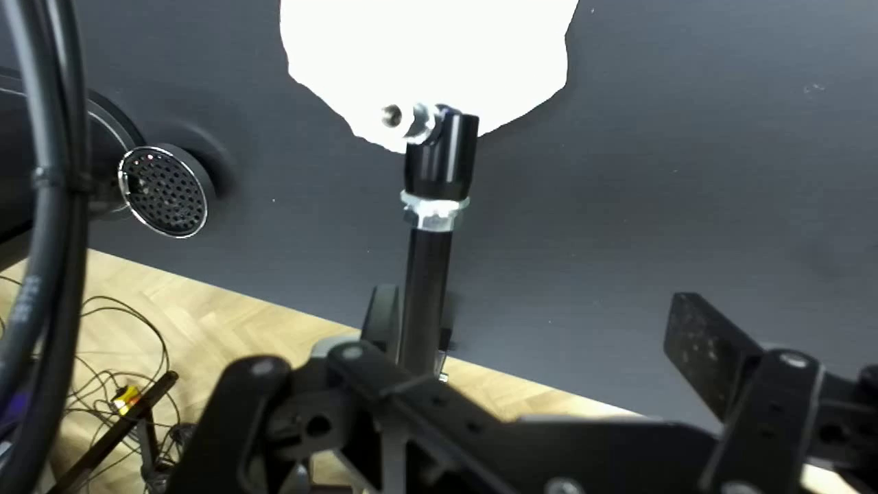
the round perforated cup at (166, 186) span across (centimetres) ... 9.2
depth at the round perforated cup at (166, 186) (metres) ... 0.463
